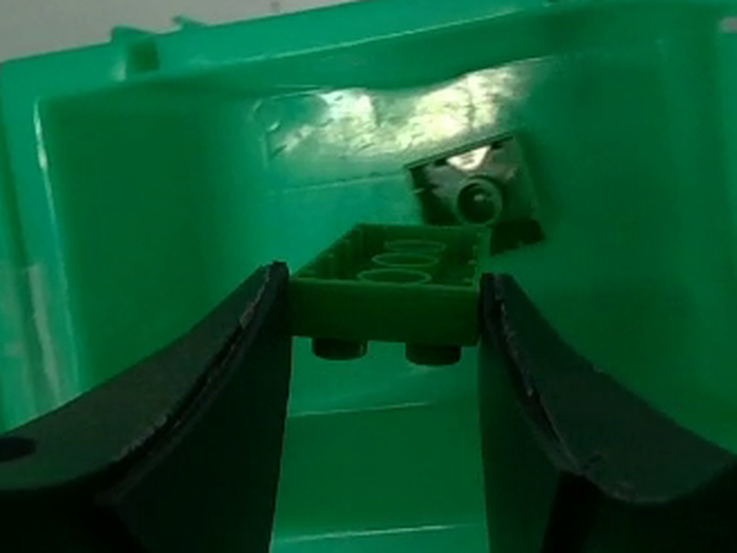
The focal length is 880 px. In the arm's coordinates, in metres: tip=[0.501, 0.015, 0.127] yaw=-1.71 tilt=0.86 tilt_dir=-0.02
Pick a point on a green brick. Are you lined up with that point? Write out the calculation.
Green brick: at (390, 274)
Going straight down, the gripper lands at: (385, 286)
Offset right in the image ≈ 0.001 m
Offset up in the image ≈ 0.002 m
Image right, in the arm's axes = (cos(yaw), sin(yaw)) = (cos(-1.71), sin(-1.71)) = (-0.139, -0.990)
Image up, in the arm's axes = (-sin(yaw), cos(yaw)) = (0.990, -0.139)
Move = offset right × image right + offset up × image up = 0.001 × (-0.139, -0.990) + 0.002 × (0.990, -0.139) = (0.002, -0.001) m
Target = tip + move = (0.501, 0.015) + (0.002, -0.001) = (0.503, 0.014) m
Distance to move = √(0.002² + (-0.001)²) = 0.002 m
Lined up (within 0.02 m)? 0.002 < 0.02, so yes
